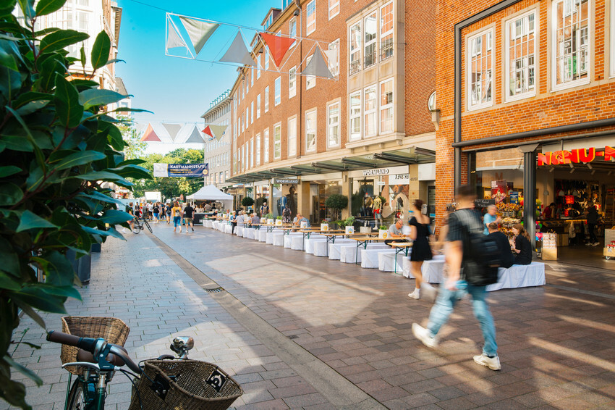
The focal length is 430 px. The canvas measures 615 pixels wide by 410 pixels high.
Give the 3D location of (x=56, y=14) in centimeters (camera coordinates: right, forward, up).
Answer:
(-1140, 1970, 867)

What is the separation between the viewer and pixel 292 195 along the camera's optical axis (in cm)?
3169

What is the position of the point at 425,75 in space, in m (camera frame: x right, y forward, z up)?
(4.90, 17.94, 5.35)

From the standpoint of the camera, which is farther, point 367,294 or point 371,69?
point 371,69

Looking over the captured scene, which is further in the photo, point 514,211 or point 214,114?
point 214,114

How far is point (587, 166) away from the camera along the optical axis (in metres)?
14.5

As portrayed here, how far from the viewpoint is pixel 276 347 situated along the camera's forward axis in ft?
17.6

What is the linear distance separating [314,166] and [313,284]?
46.8ft

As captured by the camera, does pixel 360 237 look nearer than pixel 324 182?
Yes

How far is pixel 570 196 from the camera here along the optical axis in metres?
17.6

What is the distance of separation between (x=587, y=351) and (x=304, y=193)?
2440cm

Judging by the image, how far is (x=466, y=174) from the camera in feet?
45.4

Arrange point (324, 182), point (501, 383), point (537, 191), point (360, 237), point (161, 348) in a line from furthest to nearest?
point (324, 182), point (537, 191), point (360, 237), point (161, 348), point (501, 383)

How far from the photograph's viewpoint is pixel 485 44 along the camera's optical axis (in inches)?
520

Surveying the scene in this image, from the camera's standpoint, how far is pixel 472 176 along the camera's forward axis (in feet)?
45.4

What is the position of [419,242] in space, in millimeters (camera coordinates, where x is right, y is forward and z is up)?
(2072, 8031, -691)

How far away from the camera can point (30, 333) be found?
565 cm

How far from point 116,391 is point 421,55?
17.5 metres

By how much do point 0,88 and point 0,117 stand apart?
0.28ft

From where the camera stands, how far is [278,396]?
3971mm

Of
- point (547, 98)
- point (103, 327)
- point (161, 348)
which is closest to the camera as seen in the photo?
point (103, 327)

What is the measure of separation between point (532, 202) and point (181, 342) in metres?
11.6

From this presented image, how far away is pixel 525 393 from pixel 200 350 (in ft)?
11.5
